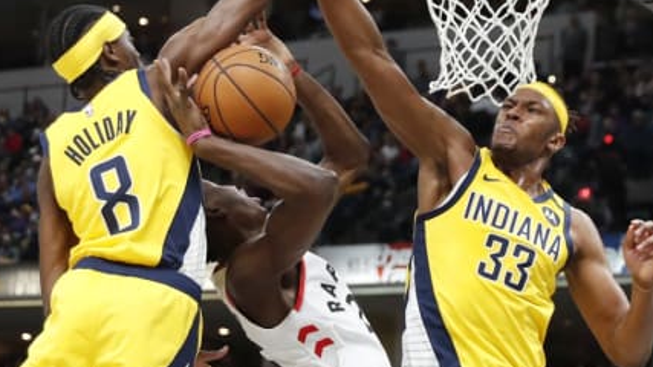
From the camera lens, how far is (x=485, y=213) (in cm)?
575

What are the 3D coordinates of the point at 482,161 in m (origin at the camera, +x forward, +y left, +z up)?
(5.92, -0.55, 0.08)

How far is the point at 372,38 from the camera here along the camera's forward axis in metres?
5.71

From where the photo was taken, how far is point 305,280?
541 centimetres

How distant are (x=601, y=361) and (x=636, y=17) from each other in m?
4.70

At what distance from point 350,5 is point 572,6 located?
62.0ft

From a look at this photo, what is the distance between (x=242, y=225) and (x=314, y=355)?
1.55ft

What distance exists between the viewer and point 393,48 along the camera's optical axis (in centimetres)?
2476

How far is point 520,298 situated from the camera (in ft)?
18.5

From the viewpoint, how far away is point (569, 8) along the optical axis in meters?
24.1

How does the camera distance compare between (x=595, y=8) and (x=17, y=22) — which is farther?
(x=17, y=22)

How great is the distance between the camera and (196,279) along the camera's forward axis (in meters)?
4.70

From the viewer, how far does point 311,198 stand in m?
4.93

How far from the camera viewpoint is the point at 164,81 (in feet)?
15.6

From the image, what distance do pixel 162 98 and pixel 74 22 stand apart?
37 cm

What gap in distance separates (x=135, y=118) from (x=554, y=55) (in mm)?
18997

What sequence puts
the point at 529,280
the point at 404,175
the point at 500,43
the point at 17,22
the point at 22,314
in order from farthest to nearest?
the point at 17,22, the point at 22,314, the point at 404,175, the point at 500,43, the point at 529,280

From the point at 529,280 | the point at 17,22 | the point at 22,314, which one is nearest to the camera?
the point at 529,280

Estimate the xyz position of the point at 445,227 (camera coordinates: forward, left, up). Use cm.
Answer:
(577, -41, -15)

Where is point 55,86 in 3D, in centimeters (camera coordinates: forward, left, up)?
(2831, 454, 163)

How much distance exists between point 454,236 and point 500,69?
2647mm

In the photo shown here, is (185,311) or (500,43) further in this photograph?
(500,43)
